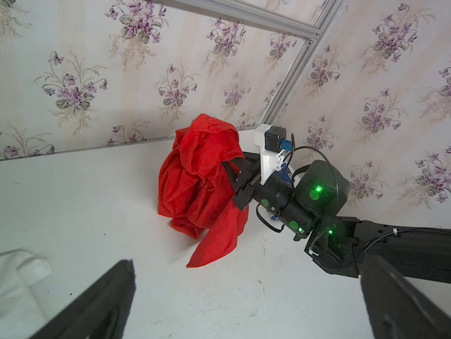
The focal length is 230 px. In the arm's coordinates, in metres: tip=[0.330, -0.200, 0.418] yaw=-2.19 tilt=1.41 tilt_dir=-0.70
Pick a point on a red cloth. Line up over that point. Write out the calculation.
Red cloth: at (196, 189)
Going straight down, the gripper lands: below the picture
Gap right in the picture ≈ 0.009 m
Gap up in the picture ≈ 0.260 m
Picture right, in the arm's axes = (cos(yaw), sin(yaw)) = (cos(-2.19), sin(-2.19)) = (-0.580, -0.814)
Picture up, in the arm's axes = (-sin(yaw), cos(yaw)) = (0.814, -0.580)
Move = gap right × picture right + gap up × picture up = 0.009 × (-0.580, -0.814) + 0.260 × (0.814, -0.580) = (0.206, -0.158) m
New position = tip + move = (0.330, -0.200) + (0.206, -0.158) = (0.536, -0.358) m
Distance to move = √(0.206² + (-0.158)²) = 0.260 m
Lined up to begin with (within 0.02 m)? 0.260 ≥ 0.02, so no
